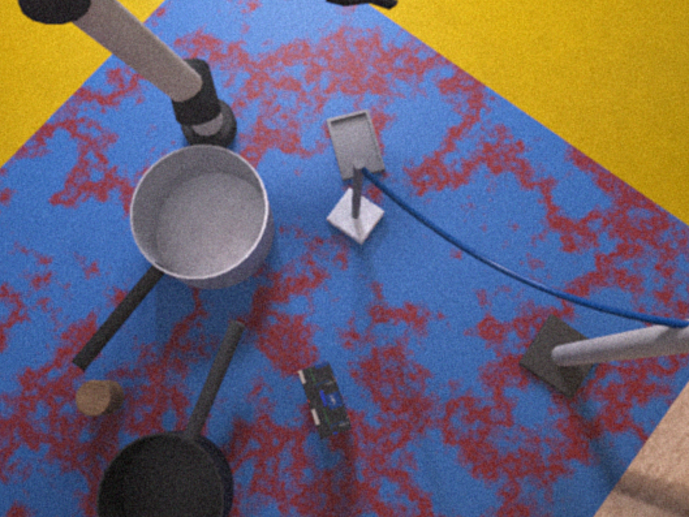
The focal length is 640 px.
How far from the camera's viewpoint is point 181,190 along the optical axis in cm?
102.0

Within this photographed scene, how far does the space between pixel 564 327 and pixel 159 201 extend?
64.6 cm

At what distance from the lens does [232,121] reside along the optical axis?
101.2cm

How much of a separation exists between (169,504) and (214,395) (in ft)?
0.65

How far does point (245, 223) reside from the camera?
1.01 metres

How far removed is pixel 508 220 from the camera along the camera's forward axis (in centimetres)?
101.5

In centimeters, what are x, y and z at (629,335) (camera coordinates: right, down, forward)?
(30.3, 8.1, 70.8)

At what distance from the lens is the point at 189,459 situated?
0.94 meters

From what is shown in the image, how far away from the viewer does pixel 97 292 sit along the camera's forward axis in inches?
39.00

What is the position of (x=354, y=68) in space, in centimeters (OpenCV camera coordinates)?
(1.7, -32.3, 106.7)

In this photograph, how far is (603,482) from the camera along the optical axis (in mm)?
940

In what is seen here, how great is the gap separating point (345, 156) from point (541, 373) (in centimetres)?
44.1

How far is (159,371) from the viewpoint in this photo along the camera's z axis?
96.7 cm
